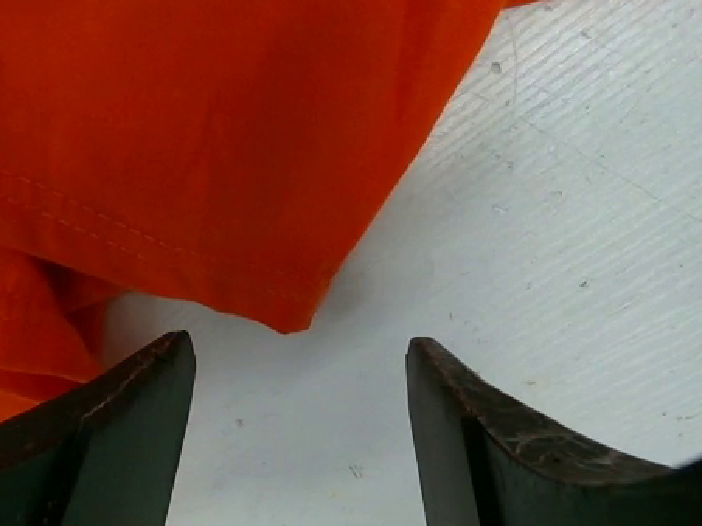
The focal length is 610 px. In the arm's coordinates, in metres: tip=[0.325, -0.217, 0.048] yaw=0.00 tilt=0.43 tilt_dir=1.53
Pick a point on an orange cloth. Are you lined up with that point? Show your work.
Orange cloth: pixel (160, 98)
Going straight down, the gripper lands at: (299, 313)
Offset right in the image ≈ -0.029 m
Offset up in the image ≈ 0.059 m
Image right, in the arm's axes = (cos(yaw), sin(yaw)) = (cos(0.00), sin(0.00)) = (1.000, 0.000)
Image up, in the arm's axes = (-sin(yaw), cos(yaw)) = (0.000, 1.000)
Move = offset right × image right + offset up × image up = -0.029 × (1.000, 0.000) + 0.059 × (0.000, 1.000) = (-0.029, 0.059) m
Target = tip + move = (0.325, -0.217) + (-0.029, 0.059) = (0.296, -0.158) m
Distance to move = √((-0.029)² + 0.059²) = 0.066 m
Lined up (within 0.02 m)? 0.066 ≥ 0.02, so no
